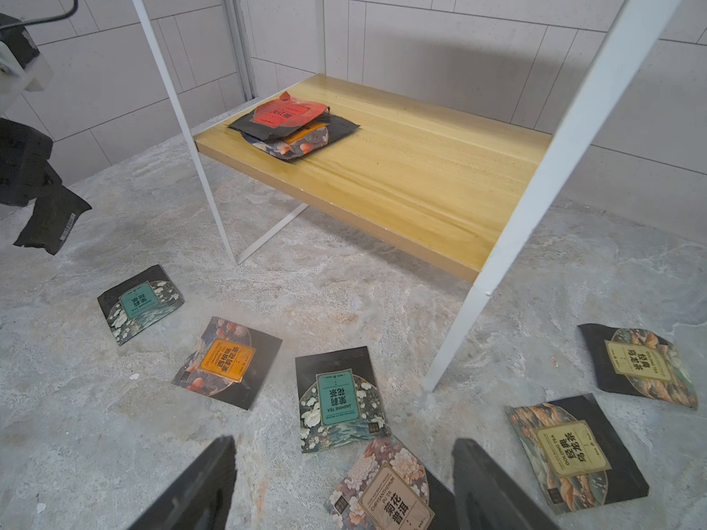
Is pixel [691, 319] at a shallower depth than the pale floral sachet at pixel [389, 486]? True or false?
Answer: false
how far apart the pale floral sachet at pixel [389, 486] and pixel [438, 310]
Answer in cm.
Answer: 18.4 centimetres
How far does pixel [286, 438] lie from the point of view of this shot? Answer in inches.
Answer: 10.5 inches
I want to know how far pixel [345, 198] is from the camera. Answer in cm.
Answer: 22.5 centimetres
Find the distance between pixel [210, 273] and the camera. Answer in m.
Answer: 0.399 metres
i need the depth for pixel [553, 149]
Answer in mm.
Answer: 124 millimetres
